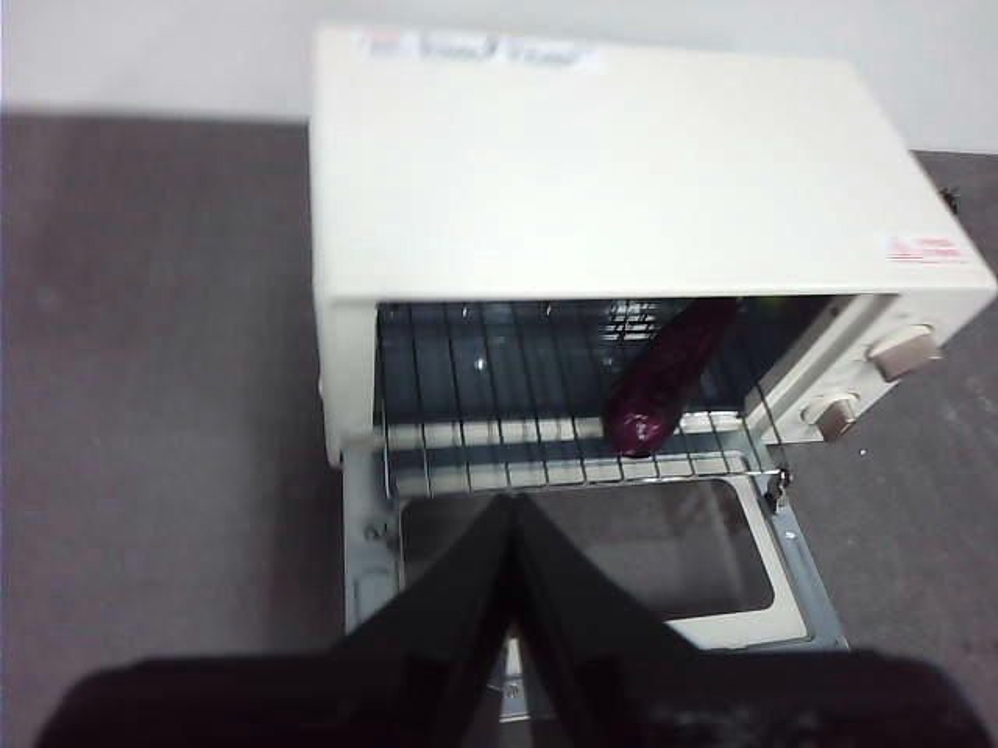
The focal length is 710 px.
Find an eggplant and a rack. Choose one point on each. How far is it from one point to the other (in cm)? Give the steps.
Eggplant: at (649, 393), depth ~ 40.9 cm
Rack: at (490, 381), depth ~ 49.9 cm
Offset in the image plane ~ 9.5 cm
Depth offset = 49.9 - 40.9 = 9.0 cm
Straight-line distance = sqrt(offset in the image plane**2 + depth offset**2) = sqrt(9.5**2 + 9.0**2) = 13.1 cm
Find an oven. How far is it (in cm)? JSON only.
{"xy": [527, 198], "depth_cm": 35.5}
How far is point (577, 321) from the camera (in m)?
0.55
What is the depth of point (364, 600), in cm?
43.4
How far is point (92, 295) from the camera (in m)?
0.53
